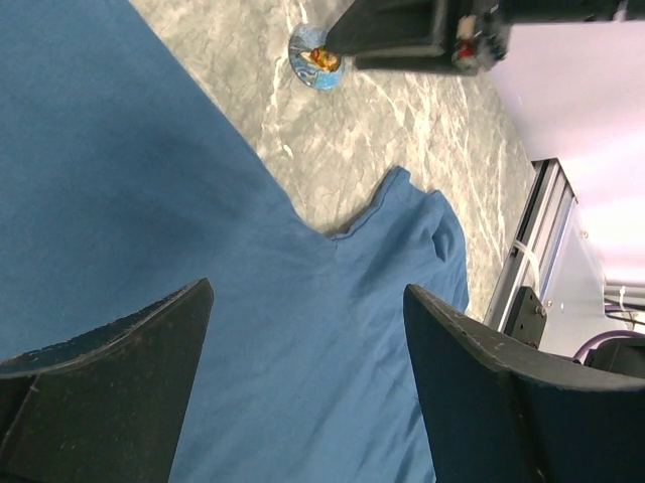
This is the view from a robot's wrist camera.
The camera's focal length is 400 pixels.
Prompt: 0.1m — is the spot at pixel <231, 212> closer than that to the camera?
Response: nope

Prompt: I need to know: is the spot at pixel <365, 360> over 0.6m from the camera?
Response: nope

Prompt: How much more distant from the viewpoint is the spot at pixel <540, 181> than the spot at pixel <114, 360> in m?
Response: 0.436m

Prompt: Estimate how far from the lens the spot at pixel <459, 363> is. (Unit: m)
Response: 0.091m

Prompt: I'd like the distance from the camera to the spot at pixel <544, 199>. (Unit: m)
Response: 0.506m

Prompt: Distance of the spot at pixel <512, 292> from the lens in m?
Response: 0.447m

